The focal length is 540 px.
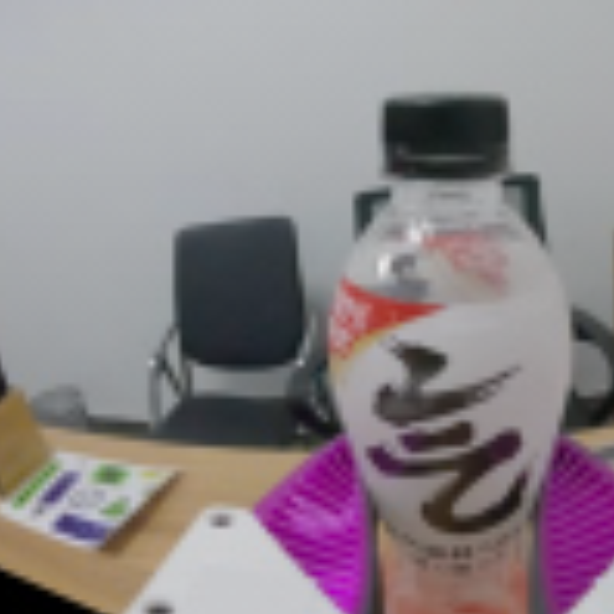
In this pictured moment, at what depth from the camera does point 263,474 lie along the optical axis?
20.49 inches

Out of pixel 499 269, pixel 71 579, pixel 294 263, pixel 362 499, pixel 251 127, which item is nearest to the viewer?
pixel 499 269

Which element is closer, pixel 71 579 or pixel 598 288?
pixel 71 579

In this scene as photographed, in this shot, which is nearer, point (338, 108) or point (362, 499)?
point (362, 499)

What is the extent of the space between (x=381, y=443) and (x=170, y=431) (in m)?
1.329

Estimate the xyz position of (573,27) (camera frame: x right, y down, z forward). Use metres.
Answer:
(0.702, -0.762, 1.209)

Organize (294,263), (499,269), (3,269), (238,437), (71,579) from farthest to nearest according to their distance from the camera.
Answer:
(3,269)
(294,263)
(238,437)
(71,579)
(499,269)

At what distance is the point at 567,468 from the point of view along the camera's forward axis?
0.116 meters

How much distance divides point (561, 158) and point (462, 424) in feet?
4.842

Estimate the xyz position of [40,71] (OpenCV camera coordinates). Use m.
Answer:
(-1.042, -0.778, 1.676)

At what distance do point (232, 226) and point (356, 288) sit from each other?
1330 mm

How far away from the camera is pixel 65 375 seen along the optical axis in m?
2.075

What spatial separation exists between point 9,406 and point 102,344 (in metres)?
1.500

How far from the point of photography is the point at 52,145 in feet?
5.745

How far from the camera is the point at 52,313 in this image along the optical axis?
6.515ft

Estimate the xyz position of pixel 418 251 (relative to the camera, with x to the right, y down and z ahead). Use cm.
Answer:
(2.0, -1.0, 9.8)

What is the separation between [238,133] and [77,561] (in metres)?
1.362

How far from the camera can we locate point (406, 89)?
1394mm

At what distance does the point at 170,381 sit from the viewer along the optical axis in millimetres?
1521

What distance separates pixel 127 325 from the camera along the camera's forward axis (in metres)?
1.896

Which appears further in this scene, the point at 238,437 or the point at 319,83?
the point at 319,83

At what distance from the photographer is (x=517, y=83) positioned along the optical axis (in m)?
1.307

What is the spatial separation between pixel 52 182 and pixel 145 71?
1.843 ft
